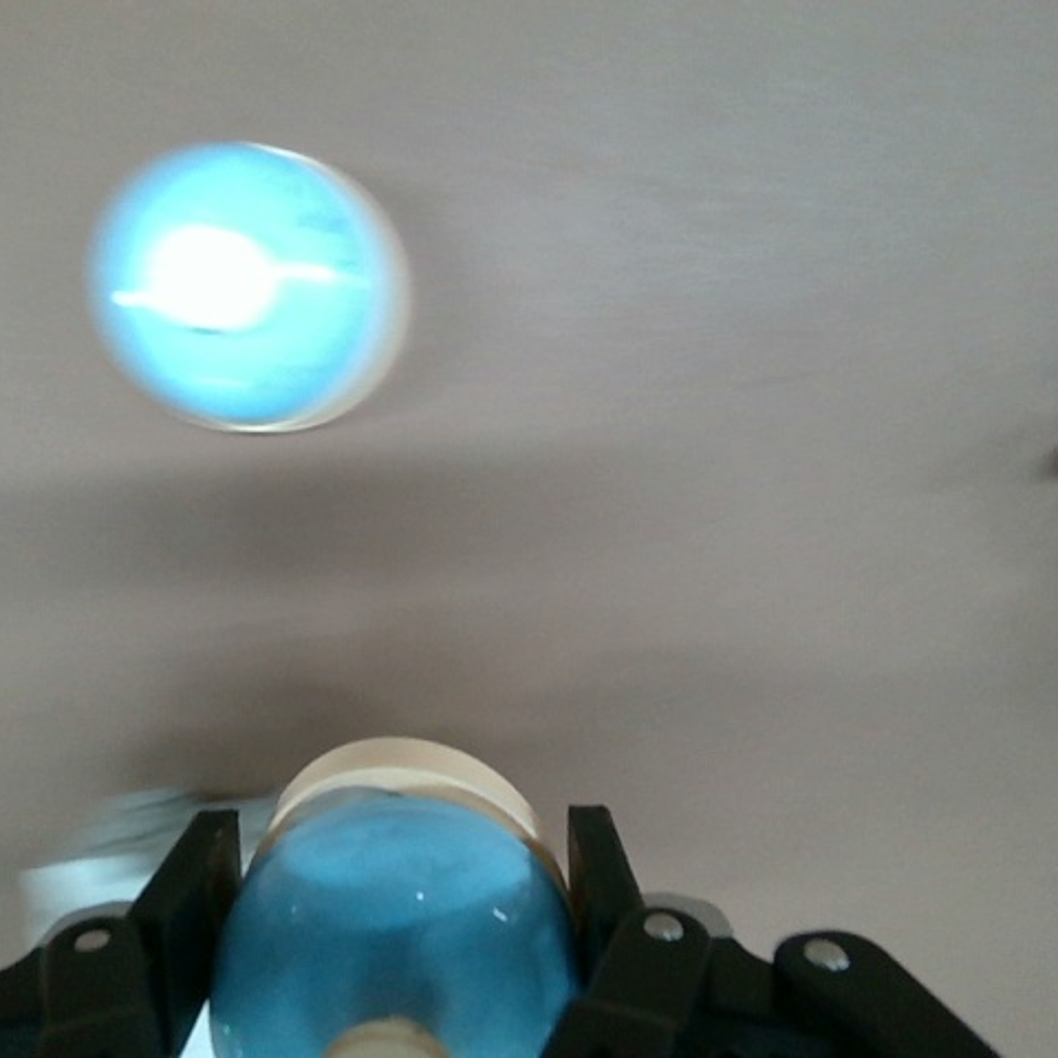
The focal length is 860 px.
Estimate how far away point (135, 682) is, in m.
0.23
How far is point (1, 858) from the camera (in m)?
0.24
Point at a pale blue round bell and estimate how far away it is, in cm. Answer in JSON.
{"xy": [247, 265], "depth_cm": 16.7}
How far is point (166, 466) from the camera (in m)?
0.22
